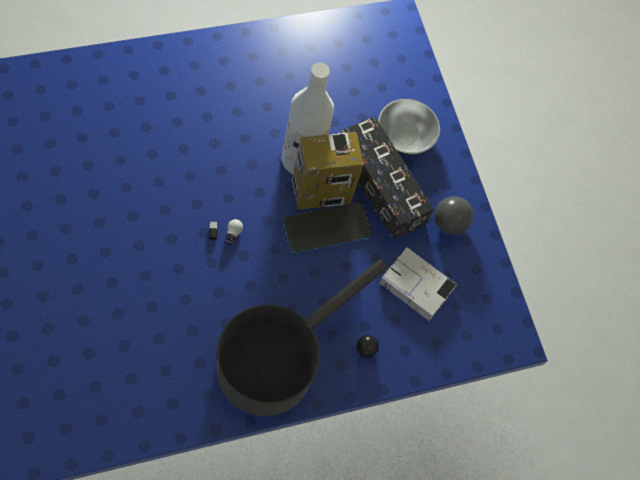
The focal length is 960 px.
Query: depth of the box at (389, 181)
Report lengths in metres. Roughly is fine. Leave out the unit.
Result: 1.8
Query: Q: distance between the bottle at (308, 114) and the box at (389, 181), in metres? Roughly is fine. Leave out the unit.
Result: 0.2
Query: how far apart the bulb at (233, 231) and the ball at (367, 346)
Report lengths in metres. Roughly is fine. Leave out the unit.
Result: 0.3
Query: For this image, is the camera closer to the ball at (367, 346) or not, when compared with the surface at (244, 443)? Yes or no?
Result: yes
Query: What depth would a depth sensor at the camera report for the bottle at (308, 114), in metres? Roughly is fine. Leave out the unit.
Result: 1.6
